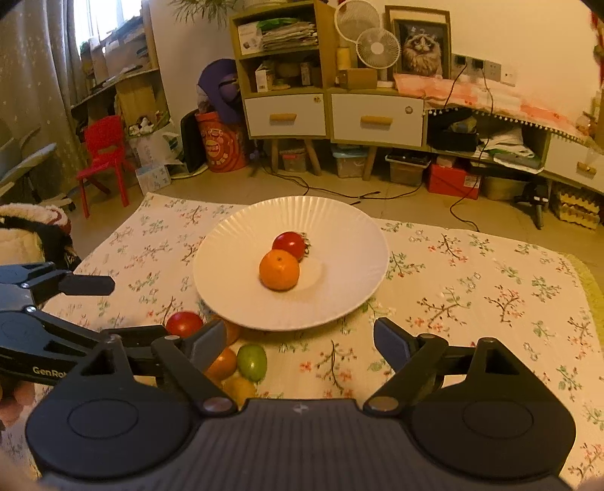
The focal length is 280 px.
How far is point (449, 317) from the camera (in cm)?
24.7
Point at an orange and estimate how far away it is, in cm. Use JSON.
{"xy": [279, 270], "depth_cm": 28.2}
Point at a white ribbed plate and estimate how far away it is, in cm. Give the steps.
Position in the image: (227, 272)
Endpoints: (194, 283), (387, 243)
Size in pixels = √((387 - 194)² + (283 - 243)²) = 197 px
True size ≈ 20.3 cm
Depth = focal length · true size / size in pixels = 280 · 20.3 / 197 = 28.9 cm
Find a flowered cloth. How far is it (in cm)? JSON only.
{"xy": [472, 287], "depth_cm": 26.8}
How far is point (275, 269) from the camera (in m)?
0.283
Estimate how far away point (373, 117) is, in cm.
94.8
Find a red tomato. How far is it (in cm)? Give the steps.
Position in the image: (290, 244)
Endpoints: (276, 237), (305, 250)
Size in pixels = √((305 - 276)² + (250 - 237)²) = 32 px
True size ≈ 3.6 cm
Depth = focal length · true size / size in pixels = 280 · 3.6 / 32 = 31.5 cm
